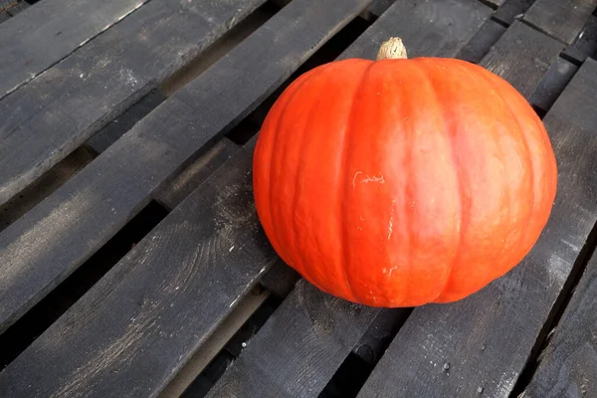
Q: Would the orange pumpkin go between two walls 640mm apart?
(A) Yes
(B) No
A: (A)
Q: Say the depth of the orange pumpkin.
(A) 489mm
(B) 736mm
A: (B)
